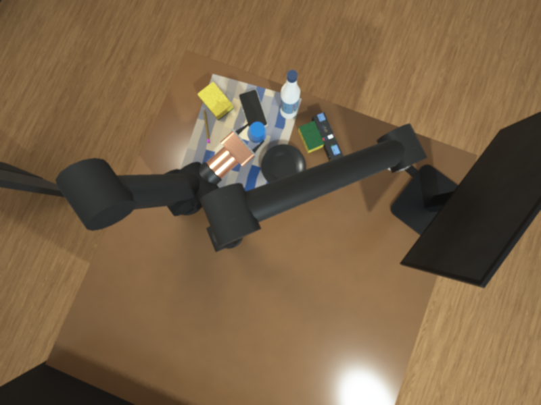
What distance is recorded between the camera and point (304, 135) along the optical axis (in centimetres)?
94.1

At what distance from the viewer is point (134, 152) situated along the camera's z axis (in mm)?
1898

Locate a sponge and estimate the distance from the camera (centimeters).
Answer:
(311, 136), 94.0 centimeters

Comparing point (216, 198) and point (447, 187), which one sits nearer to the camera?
point (216, 198)

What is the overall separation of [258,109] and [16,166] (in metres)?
1.97

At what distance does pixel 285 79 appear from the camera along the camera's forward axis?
6.327ft

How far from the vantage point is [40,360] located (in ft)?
5.80

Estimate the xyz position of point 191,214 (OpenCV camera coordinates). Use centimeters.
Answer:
(-27.6, 4.1, 94.3)

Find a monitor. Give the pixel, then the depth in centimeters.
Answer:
[475, 208], 64.9 centimeters

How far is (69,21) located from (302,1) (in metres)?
1.72

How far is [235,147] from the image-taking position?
859 mm

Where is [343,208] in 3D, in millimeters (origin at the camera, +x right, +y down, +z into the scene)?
(254, 20, 950)

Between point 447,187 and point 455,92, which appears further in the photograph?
point 455,92

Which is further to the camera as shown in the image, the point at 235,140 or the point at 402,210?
the point at 402,210

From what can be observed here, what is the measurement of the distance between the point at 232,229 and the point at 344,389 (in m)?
0.83

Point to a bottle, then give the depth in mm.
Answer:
(290,96), 833 mm

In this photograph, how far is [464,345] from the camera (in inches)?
67.79

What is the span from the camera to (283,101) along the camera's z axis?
0.88m

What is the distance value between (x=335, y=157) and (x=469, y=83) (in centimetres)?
165.7

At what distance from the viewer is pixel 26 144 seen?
1.92m
